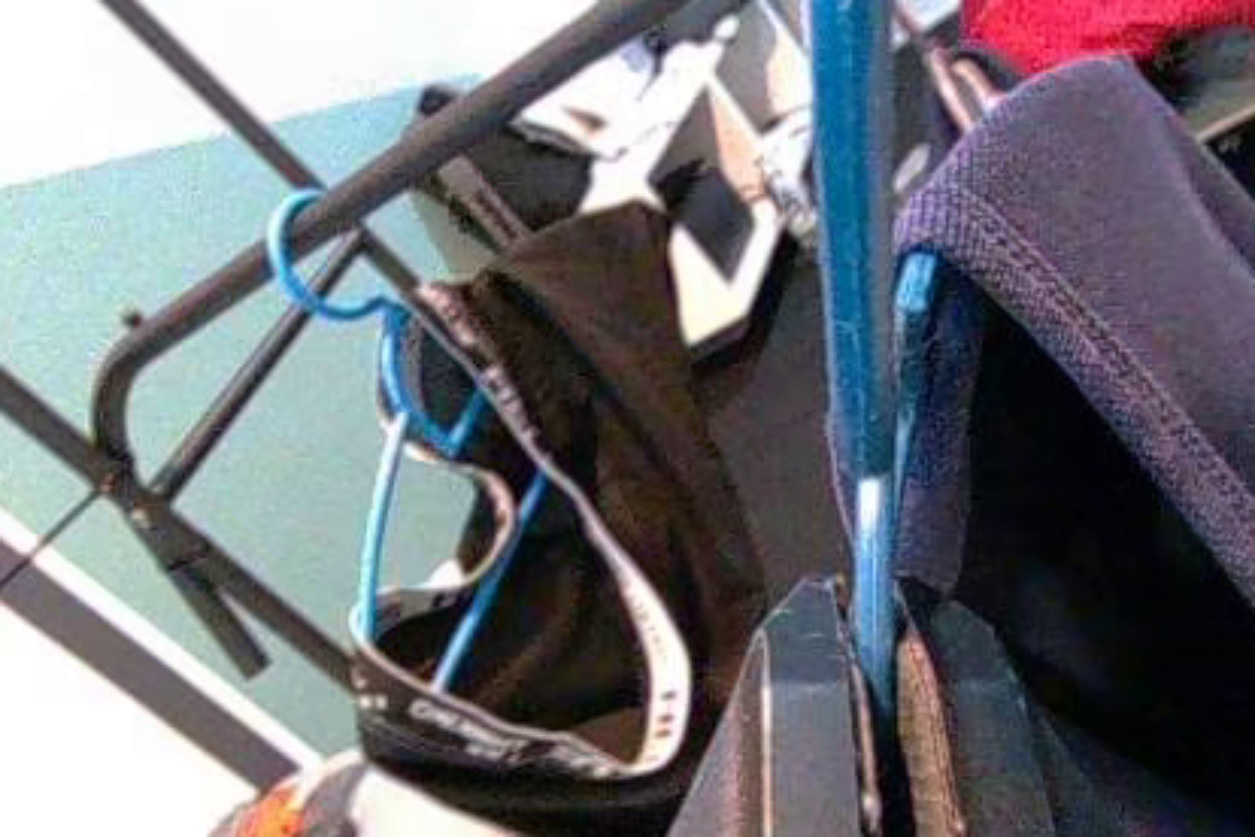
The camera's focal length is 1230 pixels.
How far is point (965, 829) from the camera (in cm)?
7.4
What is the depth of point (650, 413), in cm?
63.6
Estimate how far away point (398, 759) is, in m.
0.545
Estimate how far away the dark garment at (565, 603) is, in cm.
63.6
